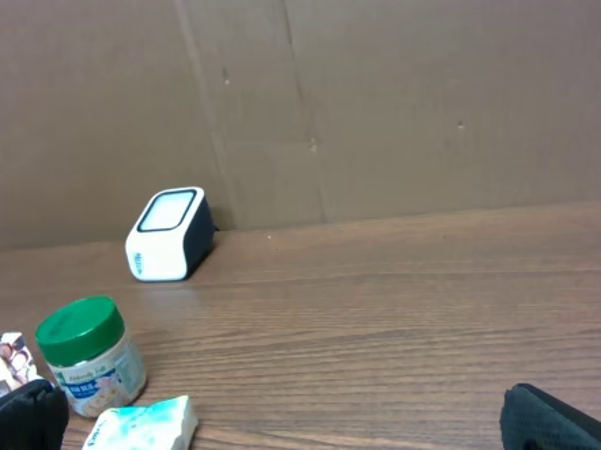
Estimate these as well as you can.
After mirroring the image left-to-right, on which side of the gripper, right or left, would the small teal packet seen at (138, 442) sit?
Right
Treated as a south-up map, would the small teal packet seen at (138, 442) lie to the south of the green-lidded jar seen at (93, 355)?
No
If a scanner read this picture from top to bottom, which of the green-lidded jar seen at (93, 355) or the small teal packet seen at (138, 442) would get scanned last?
The small teal packet
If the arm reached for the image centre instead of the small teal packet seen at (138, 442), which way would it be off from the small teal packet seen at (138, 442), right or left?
Right
